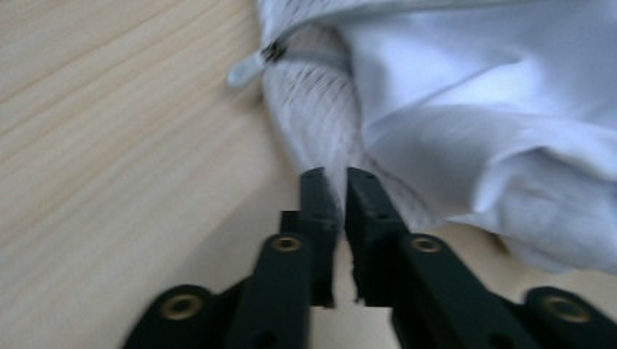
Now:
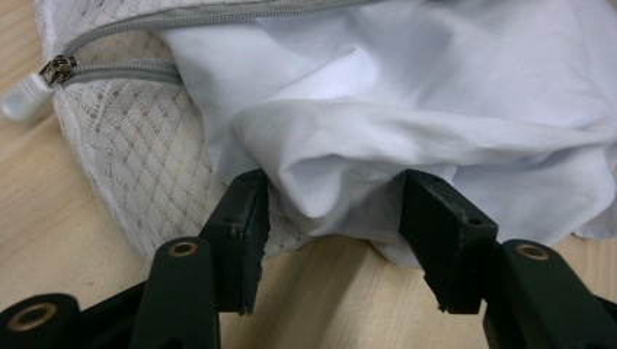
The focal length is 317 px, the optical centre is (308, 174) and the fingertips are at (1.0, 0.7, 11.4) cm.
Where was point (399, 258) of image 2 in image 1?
[531, 255]
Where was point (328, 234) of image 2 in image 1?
[460, 222]
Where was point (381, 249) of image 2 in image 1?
[512, 245]
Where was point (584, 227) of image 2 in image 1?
out of view
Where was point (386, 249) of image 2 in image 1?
[520, 245]
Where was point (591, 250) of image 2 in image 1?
out of view
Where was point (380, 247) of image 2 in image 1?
[510, 243]
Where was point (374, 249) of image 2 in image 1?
[498, 242]
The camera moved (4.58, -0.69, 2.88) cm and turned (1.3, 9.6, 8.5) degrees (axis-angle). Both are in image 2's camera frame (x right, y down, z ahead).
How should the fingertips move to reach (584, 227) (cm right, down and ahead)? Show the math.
Same point in image 1: out of view, so can't triangulate
Estimated depth ≈ 15.1 cm
Right of the camera ≈ 13.3 cm
Down from the camera ≈ 2.5 cm
From the fingertips = (right, down, depth) - fingertips = (13.3, 2.5, 15.1) - (1.0, 0.7, 11.4) = (12.3, 1.8, 3.7) cm
Between the fingers? no
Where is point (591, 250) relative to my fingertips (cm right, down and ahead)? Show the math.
Same point in image 1: out of view, so can't triangulate
Estimated depth ≈ 15.0 cm
Right of the camera = (x - centre x) · depth / focal length = (591 - 308) · 15.0 / 317 = 13.4 cm
Down from the camera = (y - centre y) · depth / focal length = (250 - 174) · 15.0 / 317 = 3.6 cm
From the fingertips = (right, down, depth) - fingertips = (13.4, 3.6, 15.0) - (1.0, 0.7, 11.4) = (12.4, 2.9, 3.6) cm
Between the fingers? no
